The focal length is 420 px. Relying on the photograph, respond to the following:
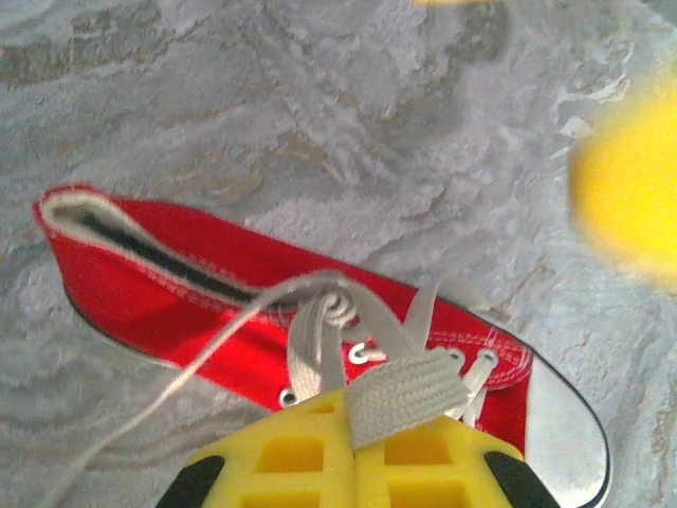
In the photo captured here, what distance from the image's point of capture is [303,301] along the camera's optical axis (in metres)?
0.143

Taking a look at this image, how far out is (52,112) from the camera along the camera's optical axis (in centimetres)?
20.9

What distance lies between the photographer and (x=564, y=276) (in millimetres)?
264

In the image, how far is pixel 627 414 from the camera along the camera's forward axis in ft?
0.789

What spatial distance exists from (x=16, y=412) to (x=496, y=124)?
31.6 cm

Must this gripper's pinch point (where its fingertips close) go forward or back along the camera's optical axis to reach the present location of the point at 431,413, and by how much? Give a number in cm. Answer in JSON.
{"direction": "back", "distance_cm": 2.6}

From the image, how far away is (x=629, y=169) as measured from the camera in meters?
0.321

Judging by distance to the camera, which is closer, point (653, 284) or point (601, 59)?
point (653, 284)

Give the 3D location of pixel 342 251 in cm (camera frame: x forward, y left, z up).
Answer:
(22.7, 0.1, 0.2)

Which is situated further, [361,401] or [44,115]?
[44,115]

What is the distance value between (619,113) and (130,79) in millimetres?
368

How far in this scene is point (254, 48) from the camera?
10.25 inches

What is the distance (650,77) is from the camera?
1.234 ft

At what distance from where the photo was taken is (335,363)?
117 mm

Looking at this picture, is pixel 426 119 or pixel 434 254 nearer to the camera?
pixel 434 254

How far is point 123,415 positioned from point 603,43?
0.465 metres

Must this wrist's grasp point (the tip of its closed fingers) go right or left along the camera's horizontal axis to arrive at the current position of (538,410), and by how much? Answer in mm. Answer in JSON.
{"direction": "right", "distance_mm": 83}

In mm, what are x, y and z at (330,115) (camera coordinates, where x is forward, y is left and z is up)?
(258, 8, 86)

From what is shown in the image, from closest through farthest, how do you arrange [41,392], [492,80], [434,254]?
[41,392]
[434,254]
[492,80]

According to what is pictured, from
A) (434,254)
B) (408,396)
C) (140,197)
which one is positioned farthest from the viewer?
(434,254)

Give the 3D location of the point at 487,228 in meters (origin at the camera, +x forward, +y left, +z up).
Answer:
(0.261, -0.090, 0.017)

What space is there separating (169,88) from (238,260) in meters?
0.132

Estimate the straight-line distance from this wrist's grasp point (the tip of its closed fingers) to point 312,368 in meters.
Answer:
0.025

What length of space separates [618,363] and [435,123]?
19.1 centimetres

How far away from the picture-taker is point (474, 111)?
0.295 metres

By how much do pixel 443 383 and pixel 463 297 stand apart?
0.177 metres

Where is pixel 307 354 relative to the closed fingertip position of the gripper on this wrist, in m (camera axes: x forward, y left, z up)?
(0.025, 0.012, 0.007)
